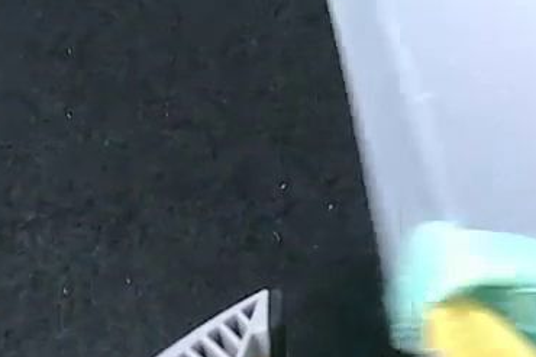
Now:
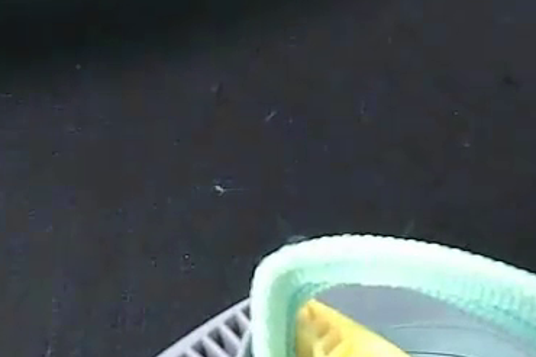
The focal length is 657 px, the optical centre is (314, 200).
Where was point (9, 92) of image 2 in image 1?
out of view
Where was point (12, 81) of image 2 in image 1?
out of view
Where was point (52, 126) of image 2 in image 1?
out of view
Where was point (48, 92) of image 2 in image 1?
out of view
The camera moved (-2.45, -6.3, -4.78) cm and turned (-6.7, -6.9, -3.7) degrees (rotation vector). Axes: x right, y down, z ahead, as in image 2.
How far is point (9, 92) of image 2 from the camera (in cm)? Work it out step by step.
Match in image 1: out of view, so can't triangulate
Estimated depth ~ 30.2 cm
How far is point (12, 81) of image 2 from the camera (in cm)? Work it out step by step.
Match in image 1: out of view, so can't triangulate
Estimated depth ~ 30.4 cm
